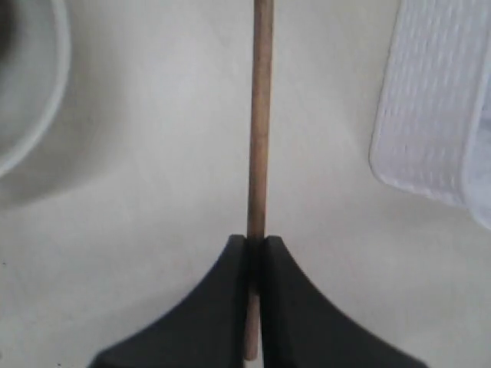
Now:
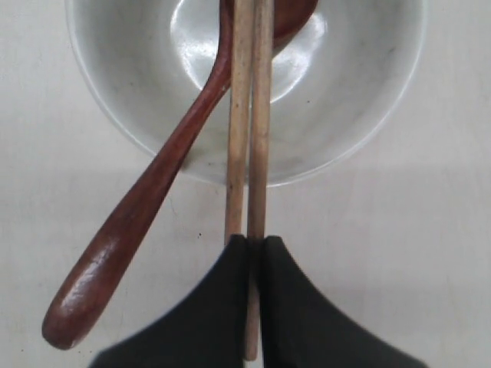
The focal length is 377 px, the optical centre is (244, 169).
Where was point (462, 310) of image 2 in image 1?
[293, 247]
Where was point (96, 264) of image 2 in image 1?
out of view
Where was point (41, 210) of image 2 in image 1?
out of view
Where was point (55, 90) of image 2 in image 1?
out of view
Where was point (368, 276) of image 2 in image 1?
[193, 245]
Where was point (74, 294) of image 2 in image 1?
out of view
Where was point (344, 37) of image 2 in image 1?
[69, 32]
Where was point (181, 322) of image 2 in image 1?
on the gripper
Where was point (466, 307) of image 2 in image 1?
[296, 243]
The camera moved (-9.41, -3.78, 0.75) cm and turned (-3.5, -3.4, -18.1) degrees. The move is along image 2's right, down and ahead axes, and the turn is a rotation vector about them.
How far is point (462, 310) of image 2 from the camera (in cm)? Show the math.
Match in image 1: (293, 247)
Lens distortion: small
Corrected for the turn = (293, 247) rotated by (3.5, 3.4, 18.1) degrees = (292, 239)
Shift in x = 292 - 462 = -170 px
Pixels from centre = 292 - 244 = 48 px
Depth = (focal length * move right - pixels from centre * move ahead) / shift = (377 * (-9.41) - 48 * 0.75) / (-170) = (-3547.57 - 36) / (-170) = -3583.57 / (-170) = 21.1 cm
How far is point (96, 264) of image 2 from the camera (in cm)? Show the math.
Match in image 1: out of view, so can't triangulate
Depth by eye ~ 11.4 cm
